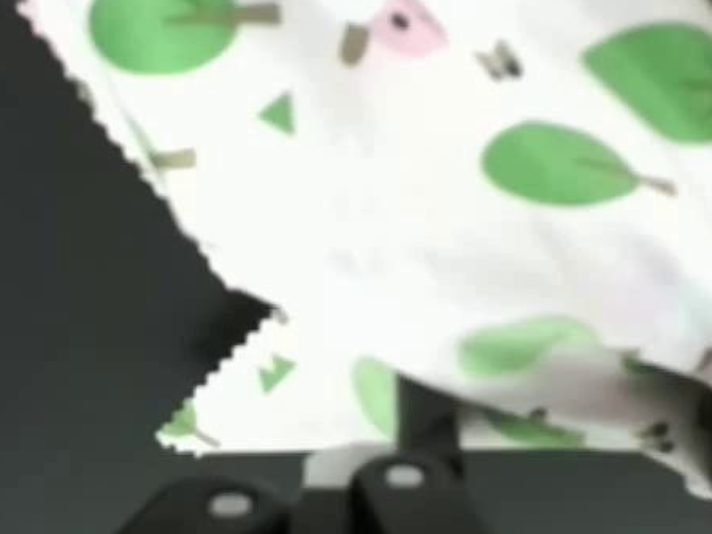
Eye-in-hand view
Give me the direct distance from the towel located at 535,46 to pixel 587,385. [cm]
4.5
How much distance separates the camera from pixel 432,400? [cm]
14.9
camera distance: pixel 587,385 less than the towel located at 535,46? Yes or no?
No.
What's the depth to pixel 292,24? [cm]
13.4
What's the distance from my viewpoint to pixel 378,295? [cm]
14.3
